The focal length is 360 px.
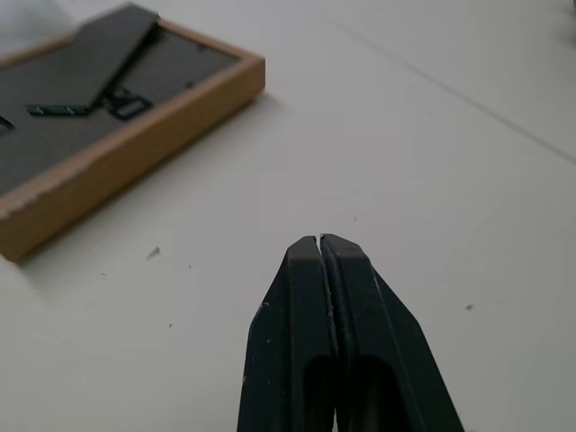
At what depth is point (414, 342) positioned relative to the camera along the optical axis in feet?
0.205

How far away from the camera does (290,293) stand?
68 mm

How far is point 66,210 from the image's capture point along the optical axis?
15.5cm

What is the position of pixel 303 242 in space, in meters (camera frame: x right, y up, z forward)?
(0.005, -0.007, 0.088)

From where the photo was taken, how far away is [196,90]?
194 mm

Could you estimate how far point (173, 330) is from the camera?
13.8 cm

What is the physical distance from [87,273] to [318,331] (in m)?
0.130

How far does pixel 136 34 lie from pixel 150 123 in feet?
0.349

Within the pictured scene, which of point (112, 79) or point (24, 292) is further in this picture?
point (112, 79)

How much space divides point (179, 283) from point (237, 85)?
0.403 feet

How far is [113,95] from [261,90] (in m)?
0.088

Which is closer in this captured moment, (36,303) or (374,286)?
(374,286)

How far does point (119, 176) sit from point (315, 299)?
0.139 metres

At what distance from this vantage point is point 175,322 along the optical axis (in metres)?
0.140

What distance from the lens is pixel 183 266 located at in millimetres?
156

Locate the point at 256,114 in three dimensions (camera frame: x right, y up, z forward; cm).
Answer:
(-1.9, 6.6, 23.2)

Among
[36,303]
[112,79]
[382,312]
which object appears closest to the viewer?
[382,312]

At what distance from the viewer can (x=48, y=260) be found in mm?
156

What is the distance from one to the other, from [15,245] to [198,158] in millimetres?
97

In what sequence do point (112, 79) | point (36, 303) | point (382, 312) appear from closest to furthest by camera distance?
point (382, 312) → point (36, 303) → point (112, 79)

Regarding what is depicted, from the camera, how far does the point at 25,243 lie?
0.146 metres

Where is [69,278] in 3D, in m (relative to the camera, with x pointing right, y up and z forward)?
(-0.093, -0.027, 0.151)
